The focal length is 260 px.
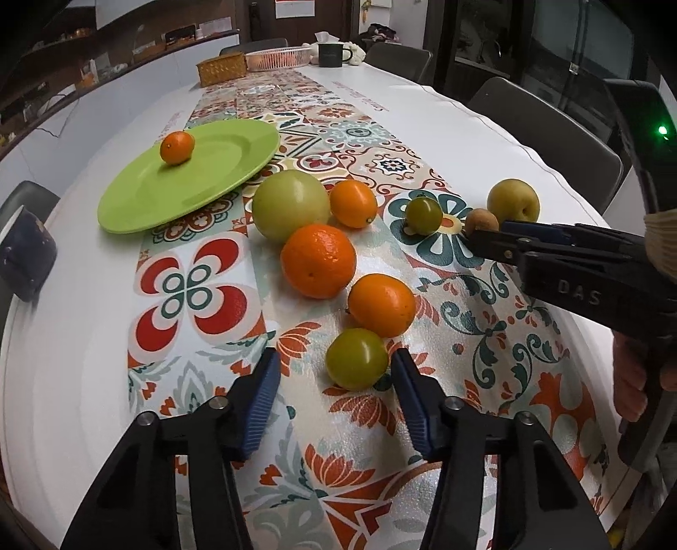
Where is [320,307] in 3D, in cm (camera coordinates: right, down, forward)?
(-0.9, 1.1, 14.7)

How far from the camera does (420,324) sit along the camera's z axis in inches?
5.59

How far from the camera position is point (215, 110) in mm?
376

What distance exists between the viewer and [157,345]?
0.425 feet

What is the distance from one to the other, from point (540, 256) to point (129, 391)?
228 mm

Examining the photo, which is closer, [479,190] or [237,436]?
[237,436]

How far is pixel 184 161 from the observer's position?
24.2cm

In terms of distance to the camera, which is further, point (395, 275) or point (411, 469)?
point (395, 275)

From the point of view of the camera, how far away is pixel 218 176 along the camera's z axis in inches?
8.55

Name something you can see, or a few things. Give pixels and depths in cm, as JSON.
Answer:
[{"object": "small green tomato", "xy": [356, 358], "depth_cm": 10.9}, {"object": "patterned runner", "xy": [203, 296], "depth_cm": 15.0}]

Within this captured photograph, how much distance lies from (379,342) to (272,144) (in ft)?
0.705

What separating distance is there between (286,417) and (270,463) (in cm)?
2.5

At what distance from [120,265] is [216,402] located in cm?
17.8

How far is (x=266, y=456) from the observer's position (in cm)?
10.2

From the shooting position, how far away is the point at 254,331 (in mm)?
138

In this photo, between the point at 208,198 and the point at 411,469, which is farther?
the point at 208,198

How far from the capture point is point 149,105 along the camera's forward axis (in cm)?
57.7

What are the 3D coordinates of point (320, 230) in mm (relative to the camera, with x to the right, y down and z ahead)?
(-7, -29, 130)
